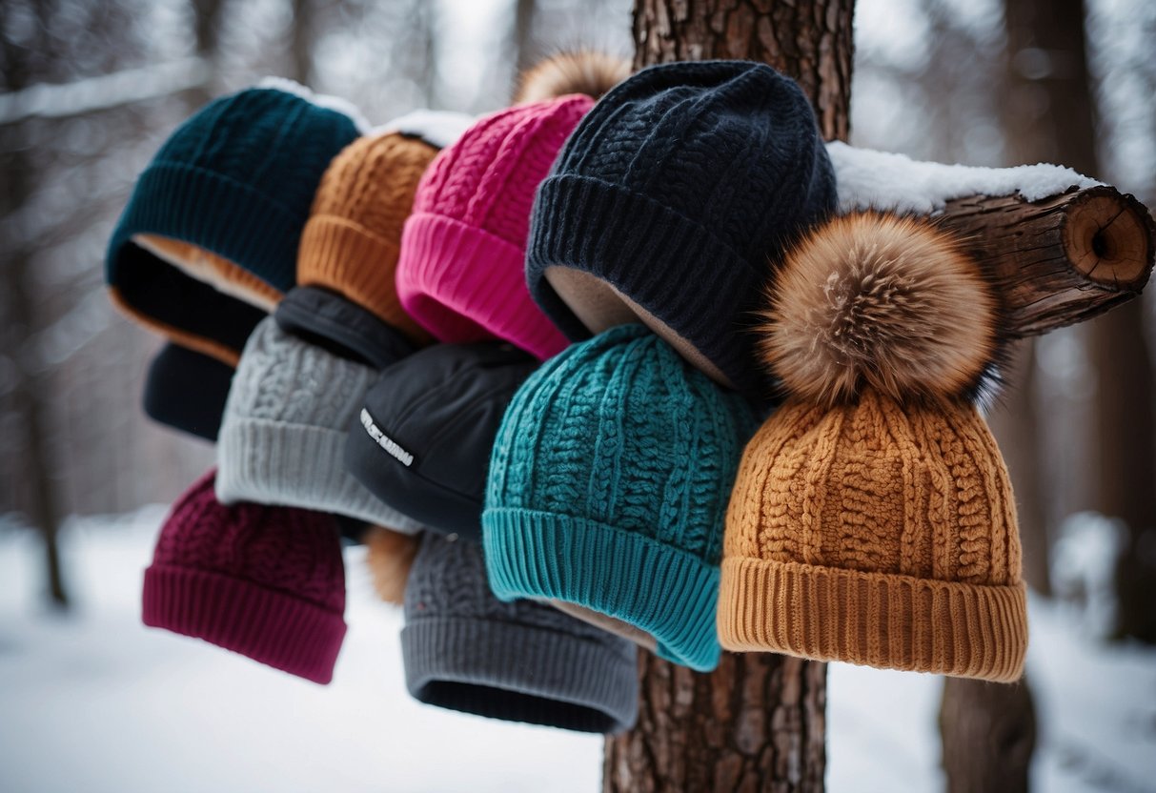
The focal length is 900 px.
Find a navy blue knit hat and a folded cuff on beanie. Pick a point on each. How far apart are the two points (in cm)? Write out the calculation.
Navy blue knit hat: at (681, 208), depth ~ 63.5 cm
Folded cuff on beanie: at (873, 619), depth ~ 57.2 cm
Gap across the image ~ 29.6 cm
Depth gap = 63.5 - 57.2 = 6.3 cm
Total distance = sqrt(gap across the image**2 + depth gap**2) = sqrt(29.6**2 + 6.3**2) = 30.3 cm
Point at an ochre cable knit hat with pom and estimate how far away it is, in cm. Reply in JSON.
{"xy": [878, 465], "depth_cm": 58.8}
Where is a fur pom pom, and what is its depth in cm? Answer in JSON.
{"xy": [882, 315], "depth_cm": 60.4}
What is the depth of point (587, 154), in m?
0.65
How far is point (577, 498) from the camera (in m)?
0.64
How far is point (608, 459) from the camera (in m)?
0.64
